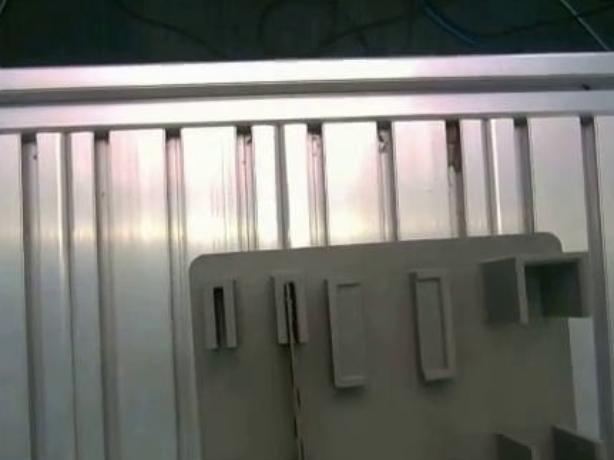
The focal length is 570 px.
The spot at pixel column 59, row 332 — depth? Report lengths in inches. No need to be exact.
Its depth is about 12 inches.
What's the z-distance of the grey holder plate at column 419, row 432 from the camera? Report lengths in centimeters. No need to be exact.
About 30 centimeters.
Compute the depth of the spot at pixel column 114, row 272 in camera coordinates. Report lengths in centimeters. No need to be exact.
Approximately 30 centimeters.
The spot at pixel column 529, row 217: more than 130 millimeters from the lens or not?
Yes
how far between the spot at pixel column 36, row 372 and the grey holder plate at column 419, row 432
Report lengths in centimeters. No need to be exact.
Approximately 21 centimeters.
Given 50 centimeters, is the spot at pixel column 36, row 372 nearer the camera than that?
Yes
